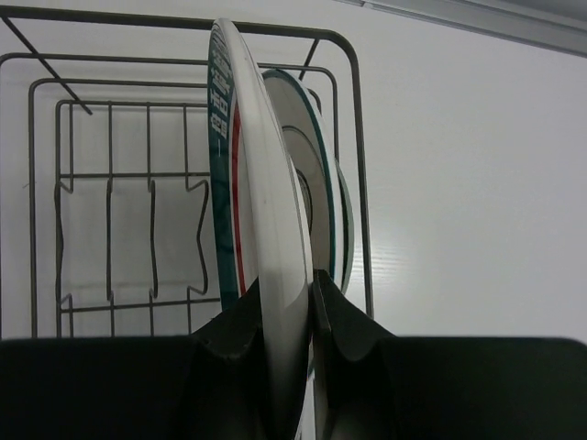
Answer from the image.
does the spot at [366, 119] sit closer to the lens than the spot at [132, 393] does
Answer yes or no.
No.
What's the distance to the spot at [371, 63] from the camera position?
37.2 cm.
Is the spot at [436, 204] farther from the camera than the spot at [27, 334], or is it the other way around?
The spot at [436, 204].
